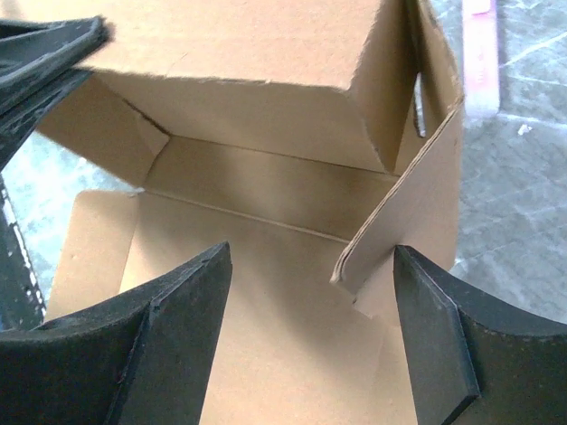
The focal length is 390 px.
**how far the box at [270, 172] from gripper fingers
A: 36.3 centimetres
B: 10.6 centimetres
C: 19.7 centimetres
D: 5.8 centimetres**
C

